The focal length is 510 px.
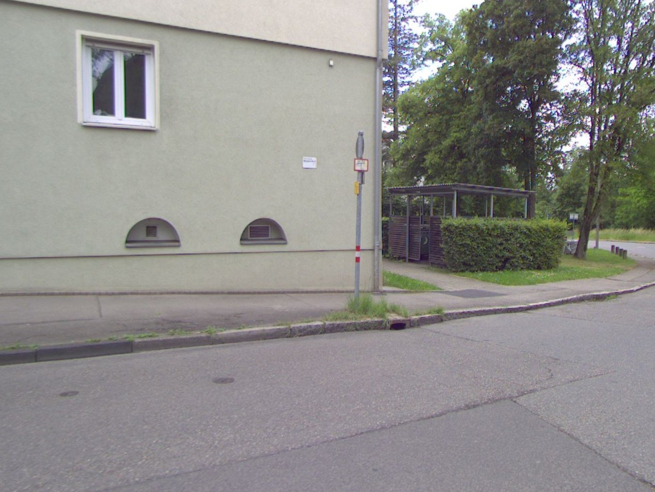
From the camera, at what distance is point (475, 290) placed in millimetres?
11455

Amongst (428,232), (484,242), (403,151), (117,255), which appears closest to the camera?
(117,255)

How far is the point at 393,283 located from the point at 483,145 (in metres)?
17.1

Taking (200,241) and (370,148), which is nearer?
(200,241)

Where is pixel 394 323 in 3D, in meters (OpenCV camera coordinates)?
(1.18, 1.31, 8.87)

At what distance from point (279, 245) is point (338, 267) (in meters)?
1.39

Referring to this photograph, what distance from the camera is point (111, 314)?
7290mm

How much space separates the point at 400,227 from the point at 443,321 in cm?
1200

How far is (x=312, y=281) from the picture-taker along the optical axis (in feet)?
34.5

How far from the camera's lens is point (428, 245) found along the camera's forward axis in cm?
1852

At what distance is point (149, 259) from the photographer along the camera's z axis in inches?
367

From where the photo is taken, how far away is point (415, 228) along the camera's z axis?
19647mm

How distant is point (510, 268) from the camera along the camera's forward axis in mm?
15980

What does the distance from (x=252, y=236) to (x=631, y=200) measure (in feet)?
198

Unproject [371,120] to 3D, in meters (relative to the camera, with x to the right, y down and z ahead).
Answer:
(0.95, -2.55, 10.65)

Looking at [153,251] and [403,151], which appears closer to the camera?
[153,251]

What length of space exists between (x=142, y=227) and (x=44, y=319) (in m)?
2.93

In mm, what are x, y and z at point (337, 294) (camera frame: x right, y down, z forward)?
(195, 898, 9780)

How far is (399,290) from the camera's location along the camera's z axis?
426 inches

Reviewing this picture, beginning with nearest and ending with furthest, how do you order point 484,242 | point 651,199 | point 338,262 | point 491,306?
point 491,306
point 338,262
point 484,242
point 651,199

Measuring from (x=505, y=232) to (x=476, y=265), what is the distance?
56.2 inches

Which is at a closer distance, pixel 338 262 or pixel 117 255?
pixel 117 255

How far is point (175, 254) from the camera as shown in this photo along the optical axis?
9458 mm
